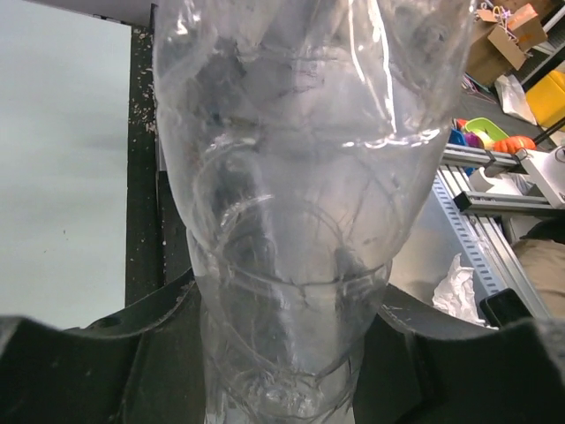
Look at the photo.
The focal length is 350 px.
- Looking at this photo, what's the depth of the point at column 47, row 133 in m?
- 0.384 meters
- For the point at column 481, row 243 and the point at column 281, row 306, which is farther from the camera?
- the point at column 481, row 243
- Tell me the distance between the point at column 281, row 306 and the point at column 105, row 106. (in m)
- 0.456 meters
- Which of these is closer to the viewer: the point at column 87, row 137 or the point at column 366, row 251?
- the point at column 366, row 251
- Farther one, the point at column 105, row 106 or the point at column 62, row 299?
- the point at column 105, row 106
- Estimate the true distance between the point at column 47, row 133 and the point at column 87, row 137. (in m)
- 0.040 meters
- How far does the point at column 481, row 243 sit from the point at column 62, row 299 in m?
- 0.599 meters
